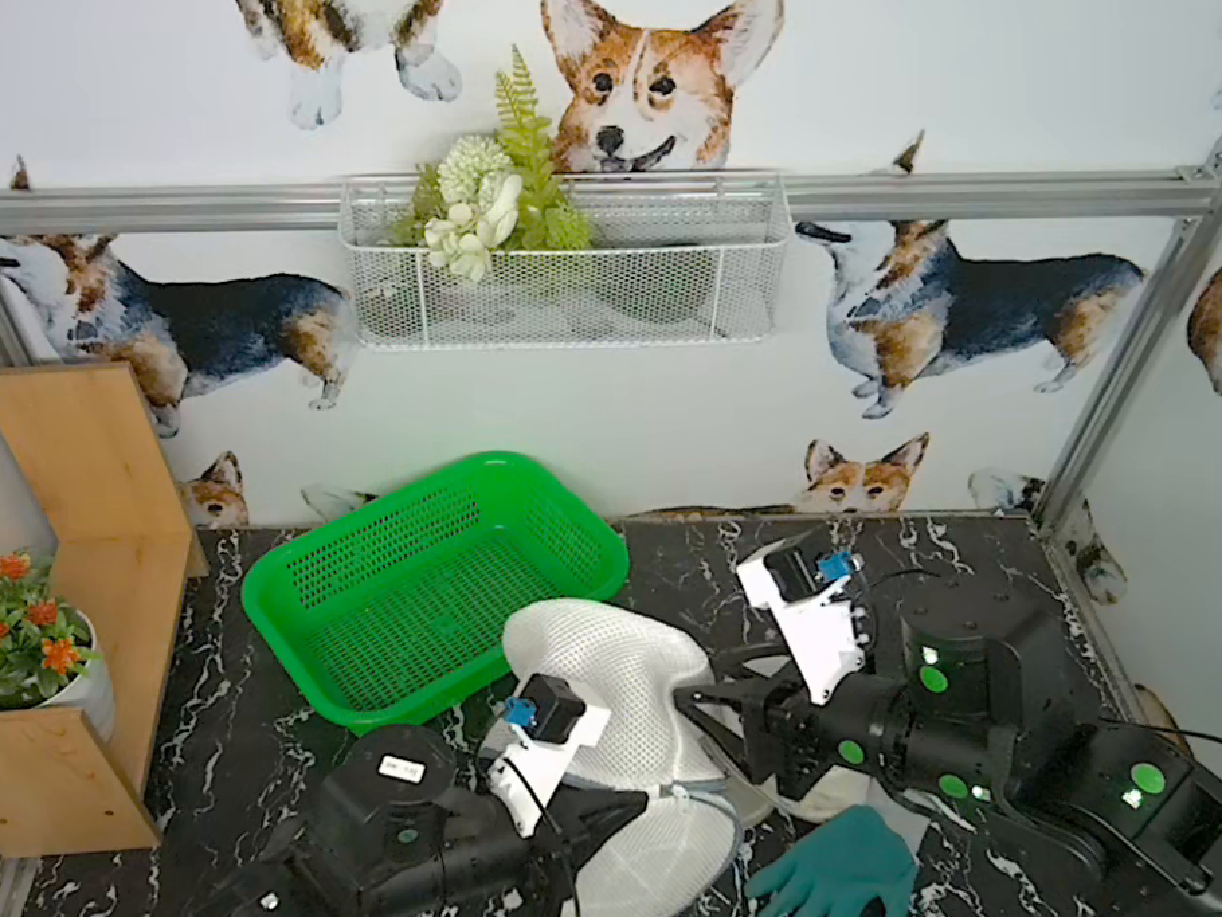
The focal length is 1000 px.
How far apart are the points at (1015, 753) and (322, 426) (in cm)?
87.8
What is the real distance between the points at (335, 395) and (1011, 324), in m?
0.745
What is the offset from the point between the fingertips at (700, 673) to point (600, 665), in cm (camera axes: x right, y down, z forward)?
-6.7, -0.6, -1.1
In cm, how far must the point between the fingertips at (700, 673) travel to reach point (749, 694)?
9.0
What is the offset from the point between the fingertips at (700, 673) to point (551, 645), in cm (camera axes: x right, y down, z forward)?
-9.9, -1.9, -1.1
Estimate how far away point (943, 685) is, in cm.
49.7
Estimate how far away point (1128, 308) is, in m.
1.060
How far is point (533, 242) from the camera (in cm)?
83.8
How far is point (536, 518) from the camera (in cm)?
118.7
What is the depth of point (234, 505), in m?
1.255
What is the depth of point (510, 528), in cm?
120.7
